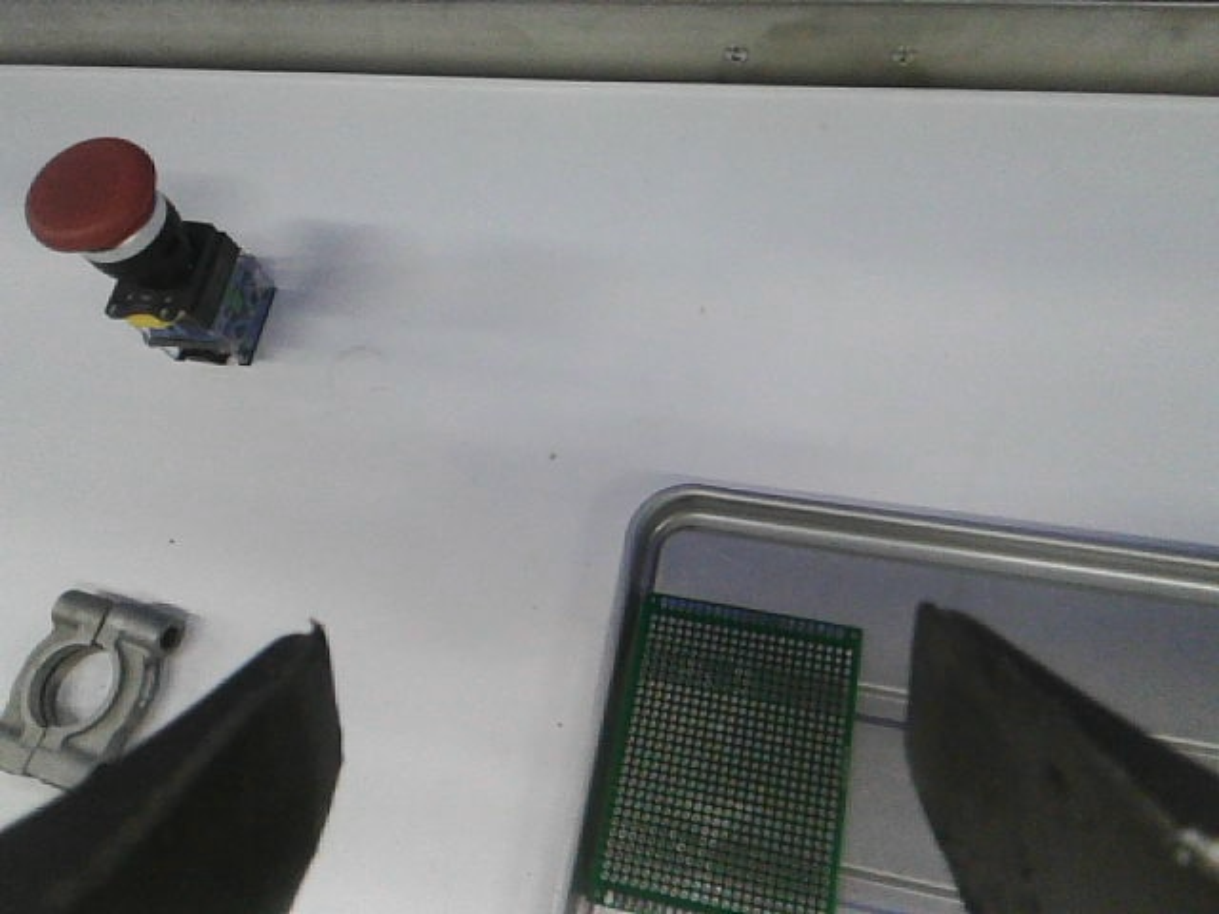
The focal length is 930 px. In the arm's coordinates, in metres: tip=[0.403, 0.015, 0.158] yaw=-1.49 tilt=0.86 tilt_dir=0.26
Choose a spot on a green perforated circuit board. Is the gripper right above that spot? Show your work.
Green perforated circuit board: at (734, 753)
Spot straight below the gripper: (739, 808)
Offset right in the image ≈ -0.001 m
Offset up in the image ≈ 0.014 m
Image right, in the arm's axes = (cos(yaw), sin(yaw)) = (cos(-1.49), sin(-1.49)) = (0.081, -0.997)
Image up, in the arm's axes = (-sin(yaw), cos(yaw)) = (0.997, 0.081)
Move = offset right × image right + offset up × image up = -0.001 × (0.081, -0.997) + 0.014 × (0.997, 0.081) = (0.014, 0.002) m
New position = tip + move = (0.403, 0.015) + (0.014, 0.002) = (0.417, 0.017) m
Length of the move = √(0.014² + 0.002²) = 0.014 m
Lined up (within 0.02 m)? 0.014 < 0.02, so yes
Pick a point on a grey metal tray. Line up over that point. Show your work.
Grey metal tray: at (915, 541)
Spot straight below the gripper: (739, 808)
Offset right in the image ≈ 0.055 m
Offset up in the image ≈ 0.067 m
Image right, in the arm's axes = (cos(yaw), sin(yaw)) = (cos(-1.49), sin(-1.49)) = (0.081, -0.997)
Image up, in the arm's axes = (-sin(yaw), cos(yaw)) = (0.997, 0.081)
Move = offset right × image right + offset up × image up = 0.055 × (0.081, -0.997) + 0.067 × (0.997, 0.081) = (0.071, -0.049) m
New position = tip + move = (0.403, 0.015) + (0.071, -0.049) = (0.474, -0.034) m
Length of the move = √(0.071² + (-0.049)²) = 0.086 m
Lined up to begin with (within 0.02 m)? 0.086 ≥ 0.02, so no
